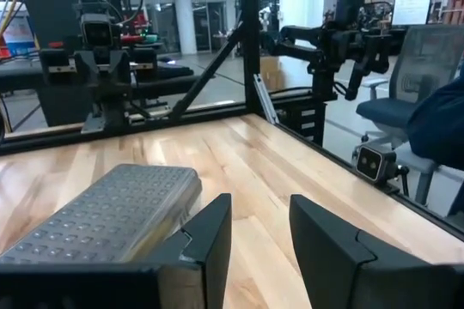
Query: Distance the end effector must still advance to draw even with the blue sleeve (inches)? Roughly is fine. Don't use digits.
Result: ten inches
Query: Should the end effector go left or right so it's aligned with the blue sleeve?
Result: right
